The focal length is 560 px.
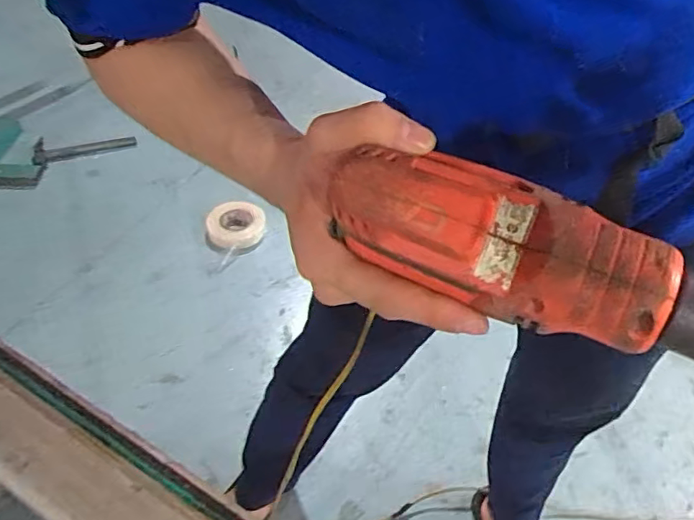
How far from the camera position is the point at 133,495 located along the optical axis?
22.6 cm

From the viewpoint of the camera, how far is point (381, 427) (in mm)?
1231

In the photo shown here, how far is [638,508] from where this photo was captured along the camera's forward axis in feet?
3.663

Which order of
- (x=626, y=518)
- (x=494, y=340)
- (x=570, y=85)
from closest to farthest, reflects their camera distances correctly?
1. (x=570, y=85)
2. (x=626, y=518)
3. (x=494, y=340)

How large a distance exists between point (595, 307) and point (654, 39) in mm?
220

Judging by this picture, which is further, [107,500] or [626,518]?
[626,518]

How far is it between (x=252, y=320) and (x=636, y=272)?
1270 millimetres

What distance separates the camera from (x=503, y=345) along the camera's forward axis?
134.3 centimetres

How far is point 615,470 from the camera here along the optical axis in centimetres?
116.6

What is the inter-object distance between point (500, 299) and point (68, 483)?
0.181 m

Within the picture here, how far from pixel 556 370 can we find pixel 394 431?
1.970 feet

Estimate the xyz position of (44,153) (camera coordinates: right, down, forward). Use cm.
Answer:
(-90.2, -32.6, 174.9)

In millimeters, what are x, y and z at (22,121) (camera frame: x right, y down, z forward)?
(-985, -429, 1780)

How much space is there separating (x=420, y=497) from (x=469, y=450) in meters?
0.150

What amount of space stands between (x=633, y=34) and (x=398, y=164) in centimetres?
19.4

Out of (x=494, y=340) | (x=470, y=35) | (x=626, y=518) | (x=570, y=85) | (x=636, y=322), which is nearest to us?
(x=636, y=322)

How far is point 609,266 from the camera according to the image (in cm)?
20.5

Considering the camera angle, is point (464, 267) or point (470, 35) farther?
point (470, 35)

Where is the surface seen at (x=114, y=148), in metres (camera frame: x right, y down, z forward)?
(-0.734, -0.361, 1.835)

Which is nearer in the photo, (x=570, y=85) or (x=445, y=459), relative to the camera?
(x=570, y=85)

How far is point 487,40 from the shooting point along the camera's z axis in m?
0.318

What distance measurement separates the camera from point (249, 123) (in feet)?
1.143

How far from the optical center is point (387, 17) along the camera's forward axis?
31.7 centimetres
